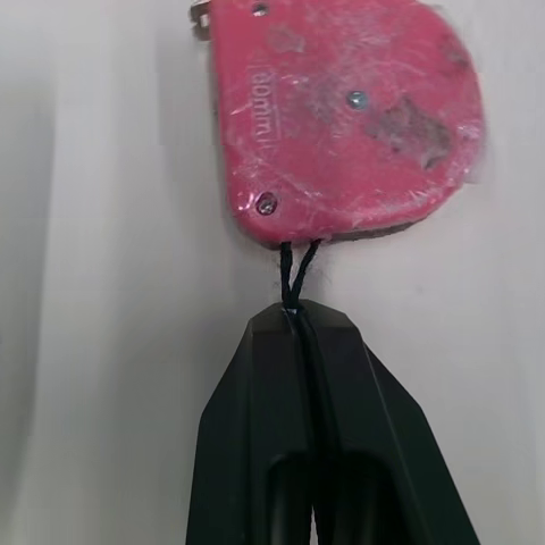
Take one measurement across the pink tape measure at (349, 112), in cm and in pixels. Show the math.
Physical size ≈ 5.9 cm
Edges: (219, 125), (480, 101)
Apparent size = √((480 − 219)² + (125 − 101)²) = 262 px
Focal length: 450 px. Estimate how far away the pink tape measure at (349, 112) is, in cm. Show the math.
Distance = focal length × physical size / apparent size = 450 × 5.9 / 262 = 10.1 cm
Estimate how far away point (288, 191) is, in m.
0.093
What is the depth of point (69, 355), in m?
0.102
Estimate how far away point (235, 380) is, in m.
0.073
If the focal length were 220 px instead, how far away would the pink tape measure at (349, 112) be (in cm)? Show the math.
Distance = focal length × physical size / apparent size = 220 × 5.9 / 262 = 5.0 cm
